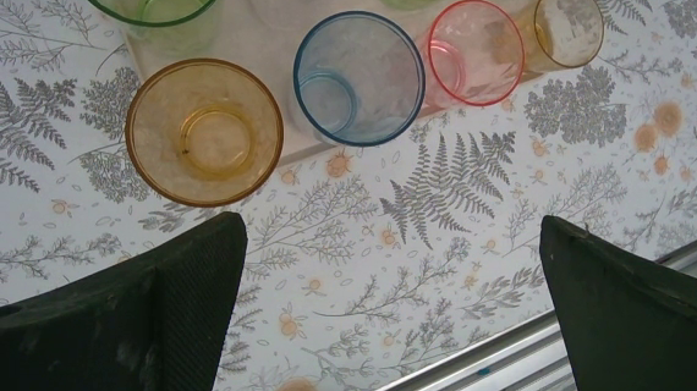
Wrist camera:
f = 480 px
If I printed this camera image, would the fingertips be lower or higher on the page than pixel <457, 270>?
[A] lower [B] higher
B
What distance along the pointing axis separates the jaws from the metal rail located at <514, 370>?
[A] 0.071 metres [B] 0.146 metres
A
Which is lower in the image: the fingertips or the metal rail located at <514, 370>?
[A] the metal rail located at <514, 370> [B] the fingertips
A
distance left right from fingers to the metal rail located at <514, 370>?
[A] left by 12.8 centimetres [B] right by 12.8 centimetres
B
